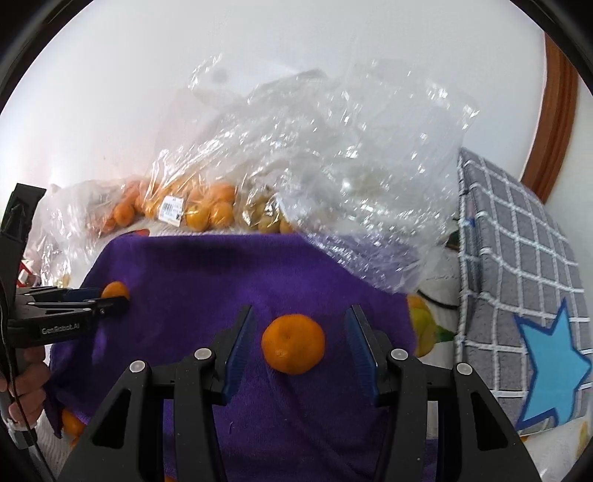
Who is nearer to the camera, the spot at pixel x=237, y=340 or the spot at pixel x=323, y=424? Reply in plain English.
The spot at pixel x=237, y=340 is closest.
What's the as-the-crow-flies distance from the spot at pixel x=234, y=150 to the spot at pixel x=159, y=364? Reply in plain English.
Roughly 26.5 cm in a straight line.
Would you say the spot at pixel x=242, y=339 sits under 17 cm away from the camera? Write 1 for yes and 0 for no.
1
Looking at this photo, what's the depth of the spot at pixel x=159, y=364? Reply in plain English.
Close to 15.0 cm.
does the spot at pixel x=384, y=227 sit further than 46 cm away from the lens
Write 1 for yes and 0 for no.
0
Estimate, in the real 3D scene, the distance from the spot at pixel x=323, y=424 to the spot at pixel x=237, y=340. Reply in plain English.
Straight line: 9.7 cm.
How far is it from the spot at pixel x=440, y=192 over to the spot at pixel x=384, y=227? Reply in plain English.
Estimated: 6.0 cm.
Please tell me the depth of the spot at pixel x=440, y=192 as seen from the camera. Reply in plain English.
It's roughly 16.3 cm from the lens.
